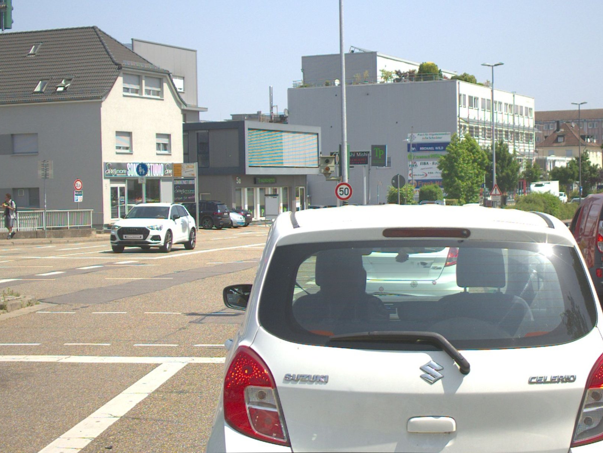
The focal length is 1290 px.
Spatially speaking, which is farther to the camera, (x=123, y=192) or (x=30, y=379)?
(x=123, y=192)

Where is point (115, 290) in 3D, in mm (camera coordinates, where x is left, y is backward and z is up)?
(3268, -22766, -1107)

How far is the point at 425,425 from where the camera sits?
4328 millimetres

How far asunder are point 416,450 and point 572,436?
21.2 inches

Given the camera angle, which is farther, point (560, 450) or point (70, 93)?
point (70, 93)

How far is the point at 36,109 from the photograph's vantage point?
3050 inches

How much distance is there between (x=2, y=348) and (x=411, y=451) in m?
10.1

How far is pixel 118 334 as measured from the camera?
15.4 m

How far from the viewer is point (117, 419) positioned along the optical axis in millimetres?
9410

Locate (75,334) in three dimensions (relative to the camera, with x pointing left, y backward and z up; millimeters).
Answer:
(2703, -15480, -1278)

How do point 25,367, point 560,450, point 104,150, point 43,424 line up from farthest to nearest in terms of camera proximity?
point 104,150 → point 25,367 → point 43,424 → point 560,450

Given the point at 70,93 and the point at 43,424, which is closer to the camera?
the point at 43,424

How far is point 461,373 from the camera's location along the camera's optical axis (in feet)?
14.2

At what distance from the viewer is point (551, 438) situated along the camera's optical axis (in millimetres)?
4363

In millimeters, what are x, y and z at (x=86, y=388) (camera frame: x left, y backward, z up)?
(1804, -10841, -1348)

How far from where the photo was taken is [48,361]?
12.8 meters

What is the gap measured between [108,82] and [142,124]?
11.3ft

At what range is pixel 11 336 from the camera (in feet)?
49.6

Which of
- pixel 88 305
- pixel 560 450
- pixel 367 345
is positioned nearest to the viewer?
pixel 560 450

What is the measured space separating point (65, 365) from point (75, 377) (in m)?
0.89

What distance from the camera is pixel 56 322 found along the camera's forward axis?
55.1ft

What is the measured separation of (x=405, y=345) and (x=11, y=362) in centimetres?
854

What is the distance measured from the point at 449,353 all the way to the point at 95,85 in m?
73.7
